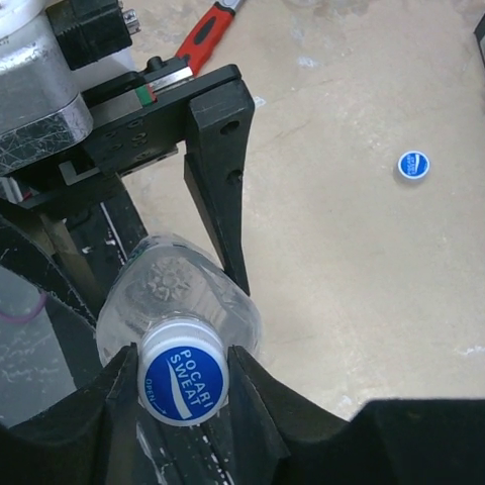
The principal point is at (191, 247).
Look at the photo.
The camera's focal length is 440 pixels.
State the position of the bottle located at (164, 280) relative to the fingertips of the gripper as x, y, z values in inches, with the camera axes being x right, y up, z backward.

(-0.3, 0.9, -1.3)

